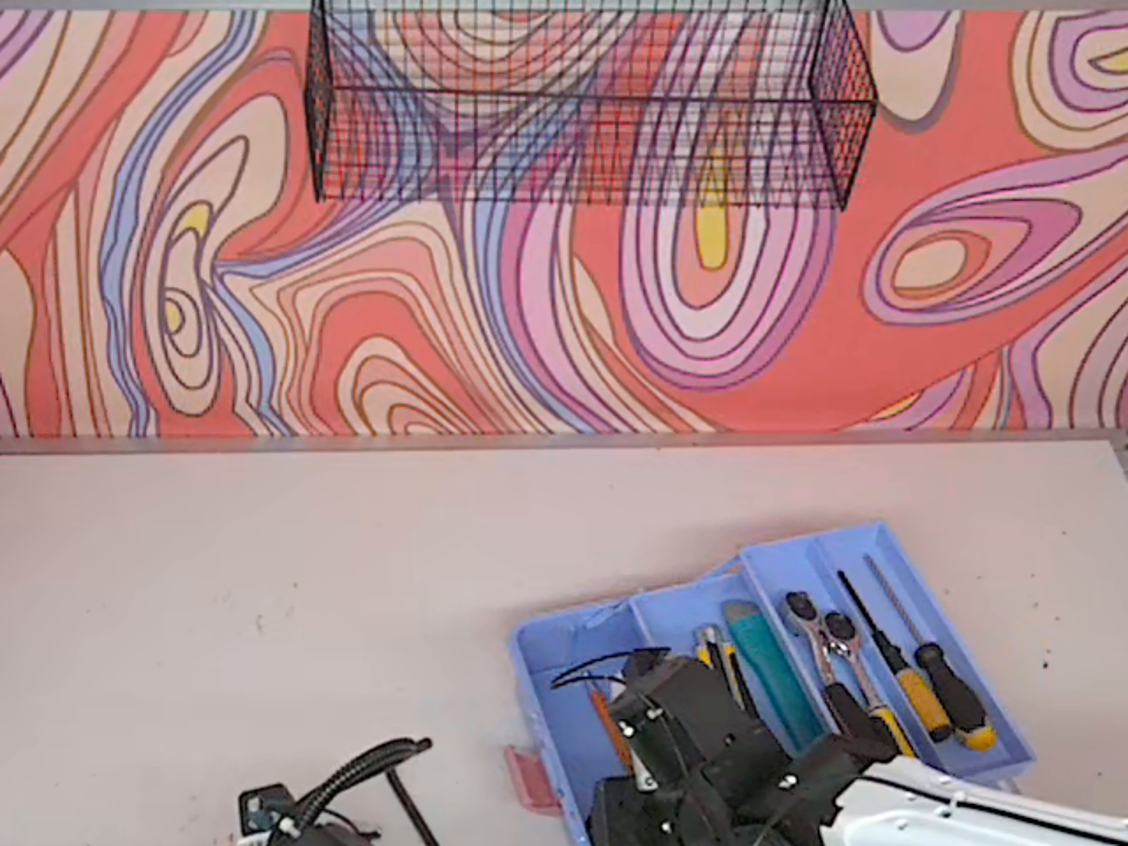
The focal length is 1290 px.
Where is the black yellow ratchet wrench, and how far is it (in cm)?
(843, 630), 94.9 cm
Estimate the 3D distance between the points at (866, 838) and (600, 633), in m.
0.428
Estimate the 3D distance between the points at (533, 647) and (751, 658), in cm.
17.0
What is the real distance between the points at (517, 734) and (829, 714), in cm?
25.3
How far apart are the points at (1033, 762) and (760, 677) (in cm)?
19.7
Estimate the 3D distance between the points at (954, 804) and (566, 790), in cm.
36.5
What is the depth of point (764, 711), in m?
0.953
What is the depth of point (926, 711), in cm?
89.7
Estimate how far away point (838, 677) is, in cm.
93.5
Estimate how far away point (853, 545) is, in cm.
100.8
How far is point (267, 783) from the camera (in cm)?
80.8
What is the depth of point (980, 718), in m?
0.889
